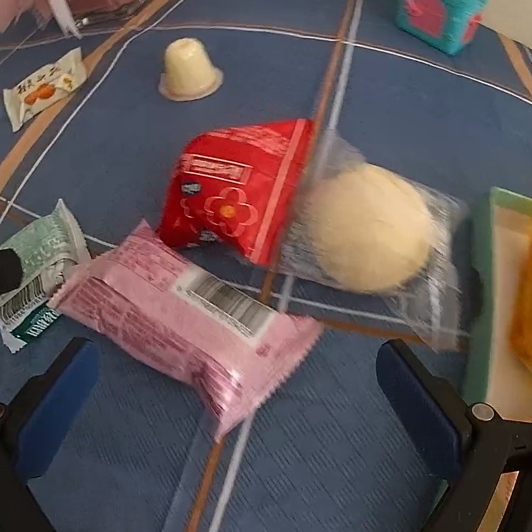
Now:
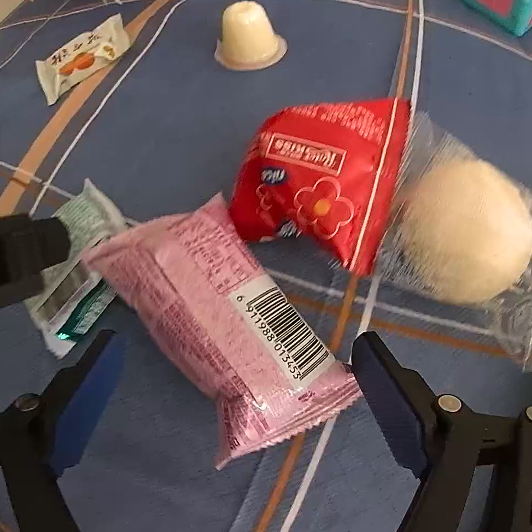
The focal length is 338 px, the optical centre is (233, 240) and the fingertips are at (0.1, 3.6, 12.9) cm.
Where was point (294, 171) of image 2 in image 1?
[208, 184]
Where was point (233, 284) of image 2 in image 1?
[171, 280]
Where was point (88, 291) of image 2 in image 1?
[41, 302]
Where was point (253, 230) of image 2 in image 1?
[180, 236]
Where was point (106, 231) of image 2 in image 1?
[67, 253]
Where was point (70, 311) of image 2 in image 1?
[24, 316]
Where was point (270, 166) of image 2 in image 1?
[189, 180]
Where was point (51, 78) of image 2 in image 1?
[16, 106]
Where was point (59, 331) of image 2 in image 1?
[13, 331]
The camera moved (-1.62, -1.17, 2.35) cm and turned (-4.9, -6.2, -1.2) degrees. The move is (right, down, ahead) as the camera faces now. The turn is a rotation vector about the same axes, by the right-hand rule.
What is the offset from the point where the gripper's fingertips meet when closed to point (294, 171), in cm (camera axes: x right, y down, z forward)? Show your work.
Match in image 1: (208, 184)
Lens distortion: small
With the camera's turn undone = (208, 184) rotated by (4.9, 6.2, 1.2) degrees = (246, 154)
Disparity in x = 246 − 294 = -48 px
Pixels from centre = 246 − 233 = 13 px
Depth = (focal length × move right − pixels from centre × move ahead) ÷ disparity = (338 × (-1.62) − 13 × 2.35) ÷ (-48) = (-547.56 − 30.55) ÷ (-48) = -578.11 ÷ (-48) = 12.0 cm
Right of the camera = (x − centre x) × depth ÷ focal length = (294 − 233) × 12.0 ÷ 338 = 2.2 cm
Down from the camera = (y − centre y) × depth ÷ focal length = (171 − 240) × 12.0 ÷ 338 = -2.4 cm
Offset = (right, down, depth) − fingertips = (2.2, -2.4, 12.0) − (0.1, 3.6, 12.9) = (2.1, -6.0, -0.9) cm
Is that point where the fingertips would close? no
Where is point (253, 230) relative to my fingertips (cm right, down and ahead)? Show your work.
Match in image 1: (180, 236)
Lens distortion: small
With the camera's turn undone = (180, 236) rotated by (4.9, 6.2, 1.2) degrees = (217, 206)
Disparity in x = 217 − 253 = -36 px
Pixels from centre = 217 − 233 = -16 px
Depth = (focal length × move right − pixels from centre × move ahead) ÷ disparity = (338 × (-1.62) − (-16) × 2.35) ÷ (-36) = (-547.56 − (-37.6)) ÷ (-36) = -509.96 ÷ (-36) = 14.2 cm
Right of the camera = (x − centre x) × depth ÷ focal length = (253 − 233) × 14.2 ÷ 338 = 0.8 cm
Down from the camera = (y − centre y) × depth ÷ focal length = (230 − 240) × 14.2 ÷ 338 = -0.4 cm
Offset = (right, down, depth) − fingertips = (0.8, -0.4, 14.2) − (0.1, 3.6, 12.9) = (0.7, -4.0, 1.3) cm
Is that point where the fingertips would close? no
